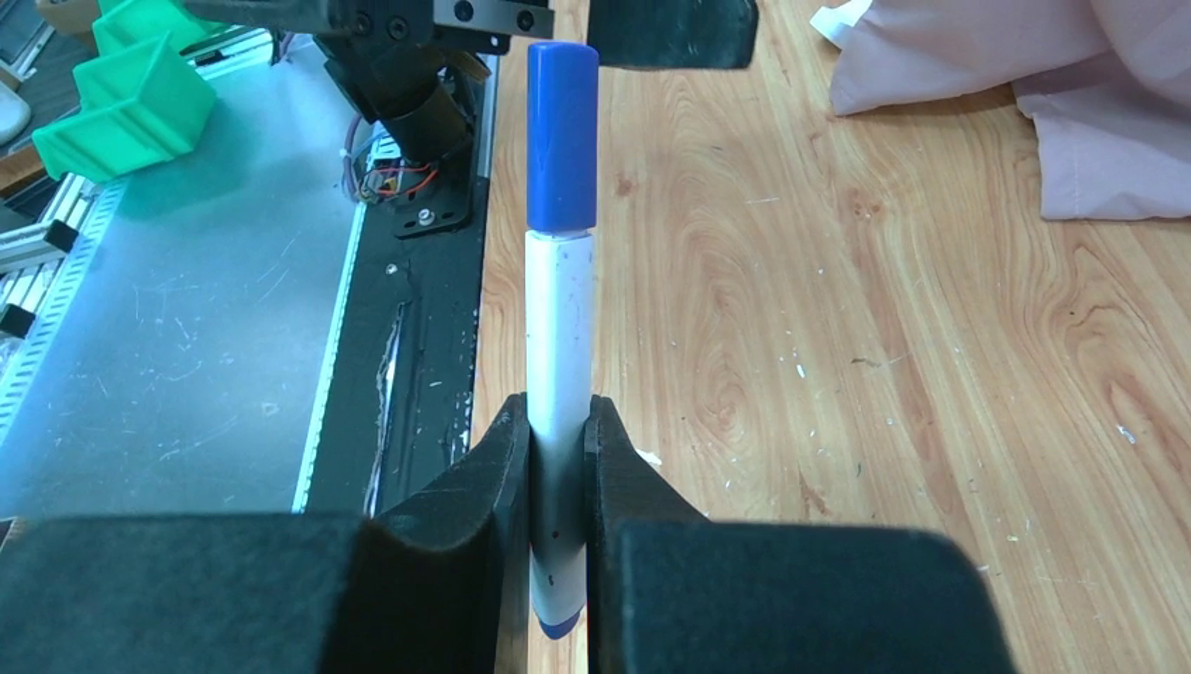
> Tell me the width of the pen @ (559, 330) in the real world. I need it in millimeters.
12 mm
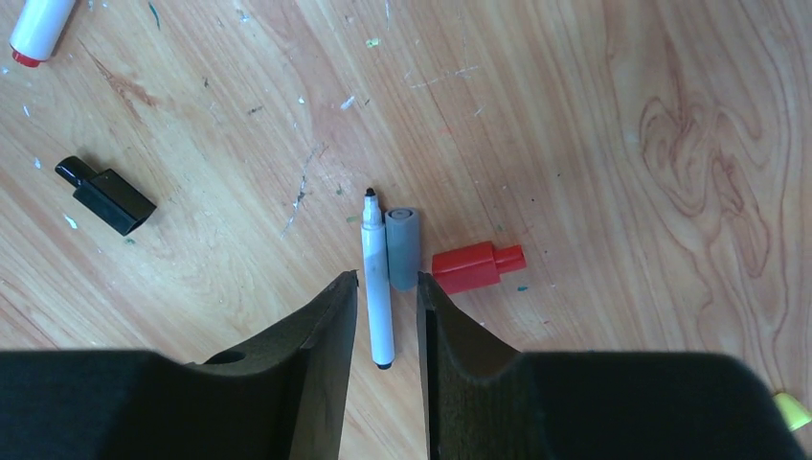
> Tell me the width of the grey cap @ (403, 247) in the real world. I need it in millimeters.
13 mm
